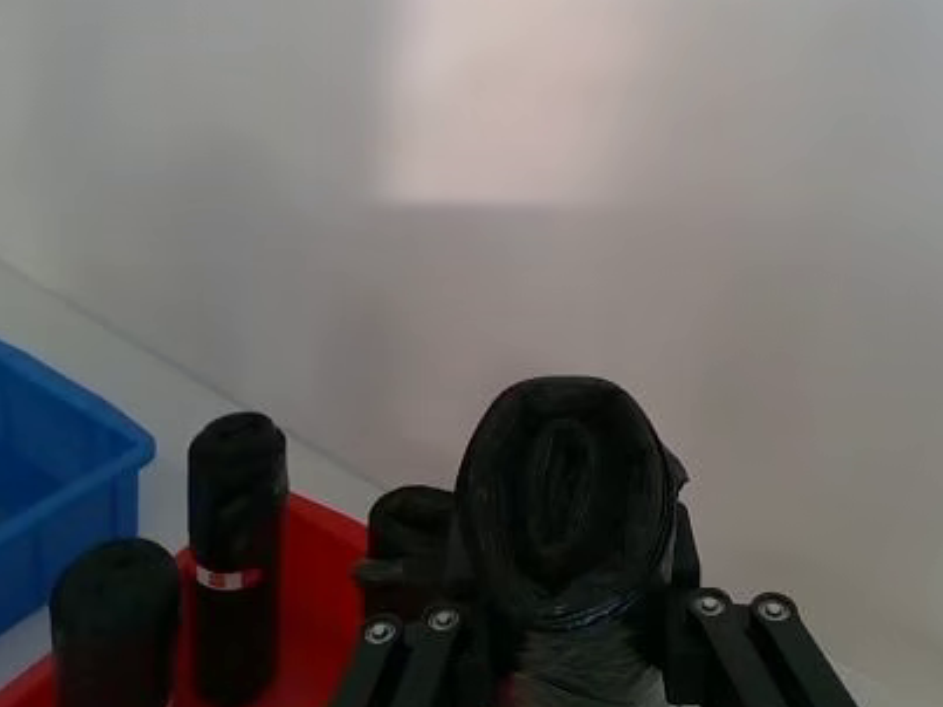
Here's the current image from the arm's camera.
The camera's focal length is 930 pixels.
The real width of the black roll near 237,460 is roughly 1.4 in.
